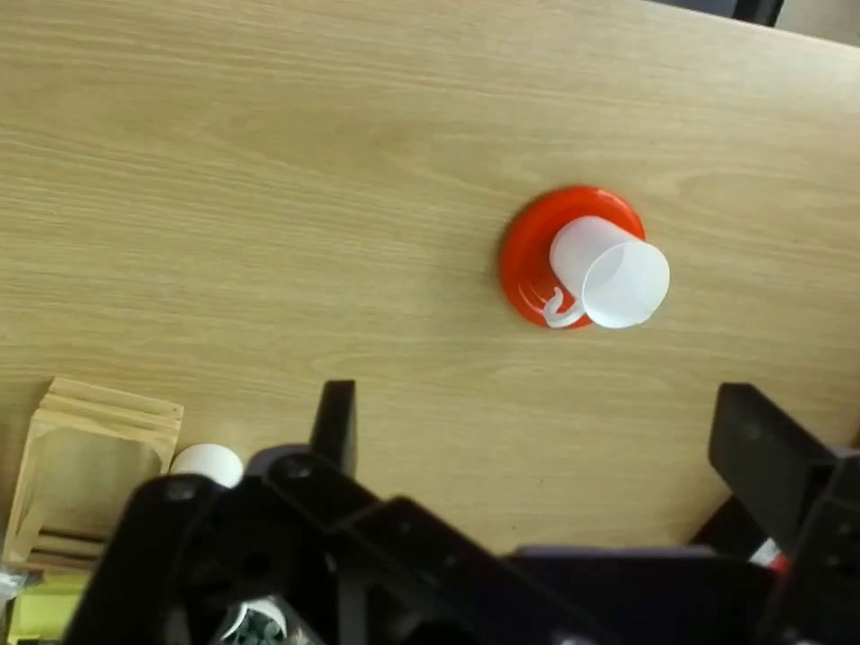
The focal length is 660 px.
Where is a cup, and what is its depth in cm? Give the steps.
Location: (609, 267)
Endpoints: (552, 244), (659, 304)
Size in the image = √((659 − 552)² + (304 − 244)²) = 123 px
True size ≈ 10.3 cm
Depth = focal length × true size / size in the image = 660 × 10.3 / 123 = 55.3 cm
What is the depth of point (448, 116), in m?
0.530
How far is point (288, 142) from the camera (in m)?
0.519
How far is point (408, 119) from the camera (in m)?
0.526
